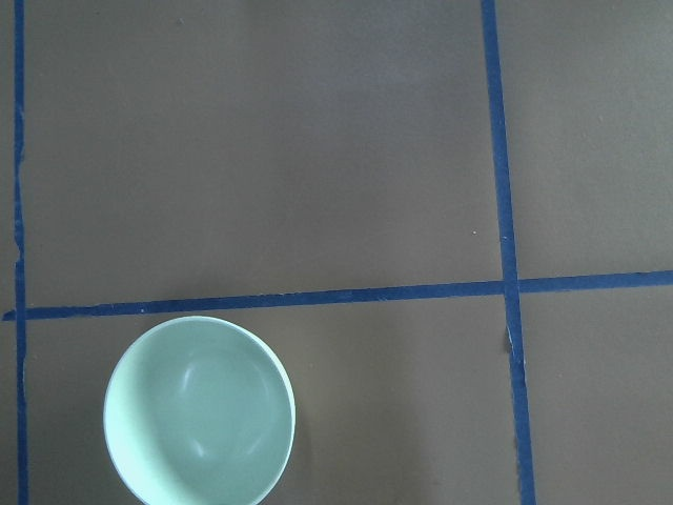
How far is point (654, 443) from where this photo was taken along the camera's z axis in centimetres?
33.1

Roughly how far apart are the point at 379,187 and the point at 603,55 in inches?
7.31

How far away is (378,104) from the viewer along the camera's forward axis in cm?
37.3

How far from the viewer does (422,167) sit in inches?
14.37

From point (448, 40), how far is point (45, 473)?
474mm

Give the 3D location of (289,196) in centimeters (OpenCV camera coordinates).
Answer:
(-3.8, -4.3, 38.0)

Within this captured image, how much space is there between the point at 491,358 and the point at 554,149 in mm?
157

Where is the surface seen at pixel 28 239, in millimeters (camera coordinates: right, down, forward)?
(-264, -10, 414)

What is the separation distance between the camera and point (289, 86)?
38.5 centimetres

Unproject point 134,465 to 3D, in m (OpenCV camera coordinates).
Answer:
(-0.144, 0.151, 0.342)

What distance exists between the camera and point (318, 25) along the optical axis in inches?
15.10

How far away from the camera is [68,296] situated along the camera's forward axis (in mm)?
406

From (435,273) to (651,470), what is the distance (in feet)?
0.648

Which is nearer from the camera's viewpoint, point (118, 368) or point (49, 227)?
point (118, 368)

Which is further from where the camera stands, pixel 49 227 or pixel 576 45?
pixel 49 227

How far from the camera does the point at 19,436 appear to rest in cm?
40.6

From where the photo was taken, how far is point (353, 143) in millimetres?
374

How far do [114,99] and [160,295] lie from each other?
170 mm

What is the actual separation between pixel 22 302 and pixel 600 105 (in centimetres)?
48.4

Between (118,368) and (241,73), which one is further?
(241,73)

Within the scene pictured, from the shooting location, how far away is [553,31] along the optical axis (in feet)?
1.166
